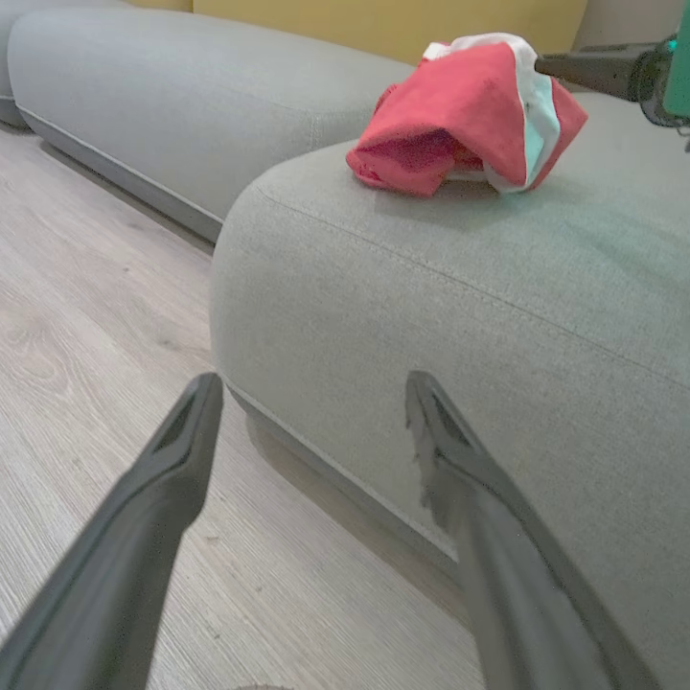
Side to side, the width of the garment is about fourteen centimetres.
